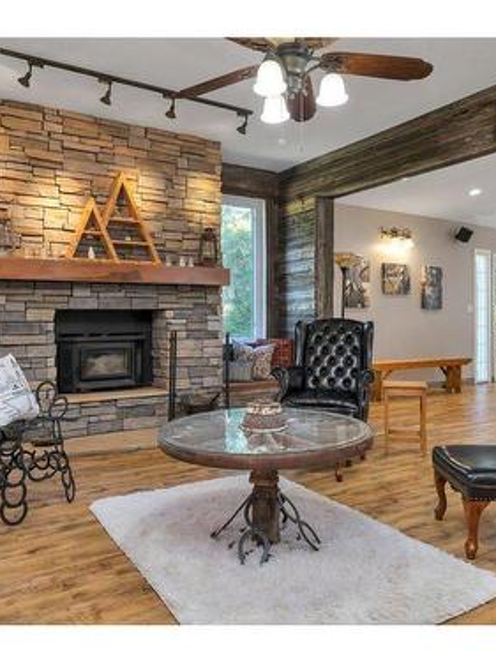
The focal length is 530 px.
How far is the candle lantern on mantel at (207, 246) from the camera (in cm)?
531.2
